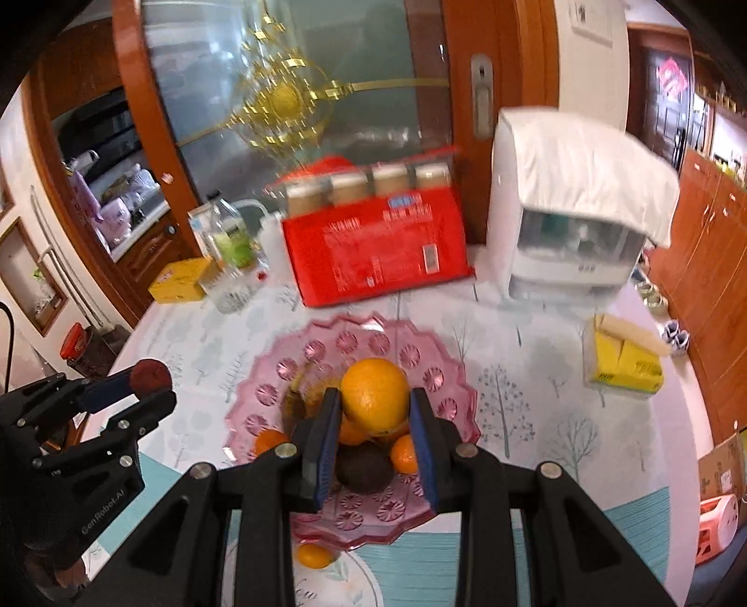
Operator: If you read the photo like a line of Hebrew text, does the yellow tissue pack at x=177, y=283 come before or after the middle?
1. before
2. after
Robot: 2
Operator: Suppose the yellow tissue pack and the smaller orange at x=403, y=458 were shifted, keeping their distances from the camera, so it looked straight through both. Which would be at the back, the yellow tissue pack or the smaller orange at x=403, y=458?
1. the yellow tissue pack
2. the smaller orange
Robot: 1
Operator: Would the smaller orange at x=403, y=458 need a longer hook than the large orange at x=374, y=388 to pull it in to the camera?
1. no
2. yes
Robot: 2
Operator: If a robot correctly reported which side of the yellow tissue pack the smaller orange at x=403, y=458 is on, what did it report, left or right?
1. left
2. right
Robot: 2
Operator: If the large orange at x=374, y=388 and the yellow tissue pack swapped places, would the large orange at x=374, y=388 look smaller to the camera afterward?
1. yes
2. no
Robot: 1
